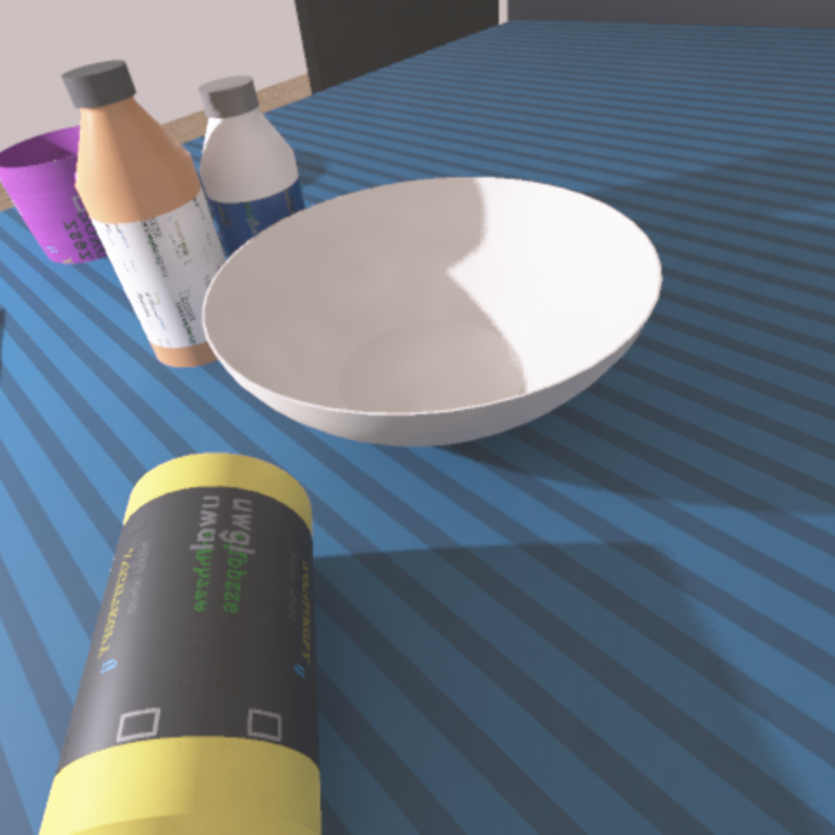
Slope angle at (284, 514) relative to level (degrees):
58
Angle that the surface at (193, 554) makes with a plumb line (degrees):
80
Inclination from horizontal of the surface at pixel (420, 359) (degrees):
0
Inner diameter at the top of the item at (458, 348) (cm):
19.9
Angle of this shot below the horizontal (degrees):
43
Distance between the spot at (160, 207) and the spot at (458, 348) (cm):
17.0
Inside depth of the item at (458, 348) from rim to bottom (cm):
6.3
